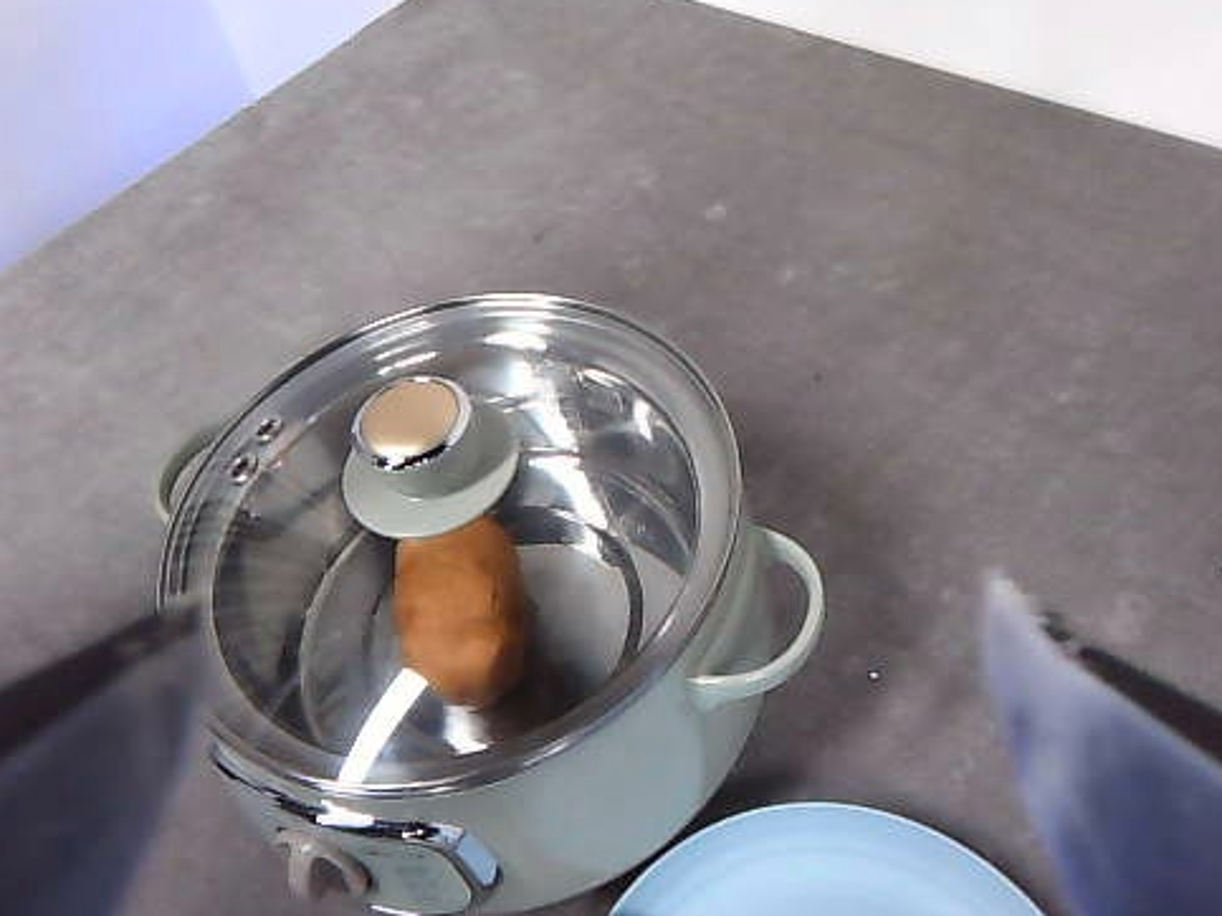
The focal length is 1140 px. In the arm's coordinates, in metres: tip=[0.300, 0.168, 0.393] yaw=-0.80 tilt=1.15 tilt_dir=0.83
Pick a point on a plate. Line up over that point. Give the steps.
Plate: pixel (851, 912)
Spot straight below the gripper: below the image
Offset right in the image ≈ 0.057 m
Offset up in the image ≈ 0.103 m
Image right, in the arm's axes = (cos(yaw), sin(yaw)) = (cos(-0.80), sin(-0.80)) = (0.697, -0.717)
Image up, in the arm's axes = (-sin(yaw), cos(yaw)) = (0.717, 0.697)
Move = offset right × image right + offset up × image up = 0.057 × (0.697, -0.717) + 0.103 × (0.717, 0.697) = (0.114, 0.031) m
Goal = tip + move = (0.300, 0.168) + (0.114, 0.031) = (0.414, 0.199) m
Distance to move = √(0.114² + 0.031²) = 0.118 m
Lined up already (within 0.02 m)? 0.118 ≥ 0.02, so no
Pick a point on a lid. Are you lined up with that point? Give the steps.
Lid: pixel (547, 411)
Spot straight below the gripper: below the image
Offset right in the image ≈ -0.059 m
Offset up in the image ≈ 0.300 m
Image right, in the arm's axes = (cos(yaw), sin(yaw)) = (cos(-0.80), sin(-0.80)) = (0.697, -0.717)
Image up, in the arm's axes = (-sin(yaw), cos(yaw)) = (0.717, 0.697)
Move = offset right × image right + offset up × image up = -0.059 × (0.697, -0.717) + 0.300 × (0.717, 0.697) = (0.174, 0.251) m
Goal = tip + move = (0.300, 0.168) + (0.174, 0.251) = (0.474, 0.419) m
Distance to move = √(0.174² + 0.251²) = 0.305 m
Lined up (within 0.02 m)? 0.305 ≥ 0.02, so no
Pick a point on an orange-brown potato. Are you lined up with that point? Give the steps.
Orange-brown potato: pixel (459, 583)
Spot straight below the gripper: below the image
Offset right in the image ≈ -0.091 m
Offset up in the image ≈ 0.203 m
Image right, in the arm's axes = (cos(yaw), sin(yaw)) = (cos(-0.80), sin(-0.80)) = (0.697, -0.717)
Image up, in the arm's axes = (-sin(yaw), cos(yaw)) = (0.717, 0.697)
Move = offset right × image right + offset up × image up = -0.091 × (0.697, -0.717) + 0.203 × (0.717, 0.697) = (0.082, 0.207) m
Goal = tip + move = (0.300, 0.168) + (0.082, 0.207) = (0.382, 0.375) m
Distance to move = √(0.082² + 0.207²) = 0.223 m
Lined up (within 0.02 m)? 0.223 ≥ 0.02, so no
